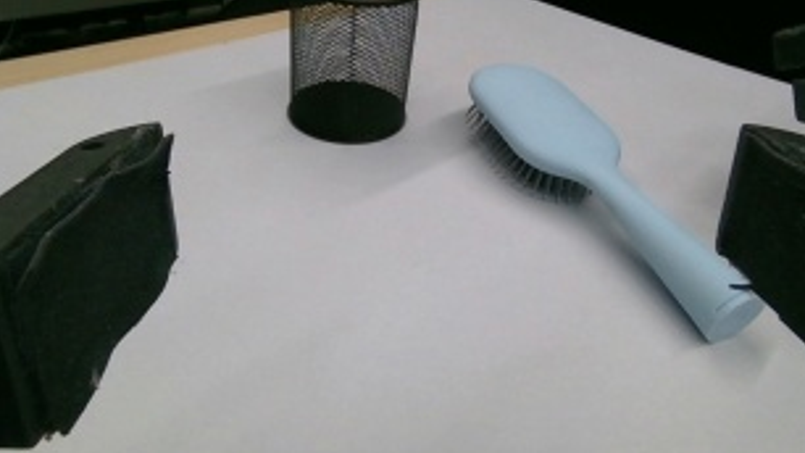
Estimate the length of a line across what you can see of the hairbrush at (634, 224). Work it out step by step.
Physical span ~ 21.1 cm
Opposite edges: (481, 71), (738, 328)
Apparent span = sqrt((738 - 481)**2 + (328 - 71)**2) = 363 px
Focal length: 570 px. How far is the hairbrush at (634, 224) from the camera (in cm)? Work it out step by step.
Depth = focal length * physical span / apparent span = 570 * 21.1 / 363 = 33.1 cm
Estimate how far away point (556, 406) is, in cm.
22.3
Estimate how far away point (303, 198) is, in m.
0.321
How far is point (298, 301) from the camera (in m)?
0.256
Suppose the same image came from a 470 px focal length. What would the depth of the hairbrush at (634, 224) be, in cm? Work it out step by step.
Depth = focal length * physical span / apparent span = 470 * 21.1 / 363 = 27.3 cm
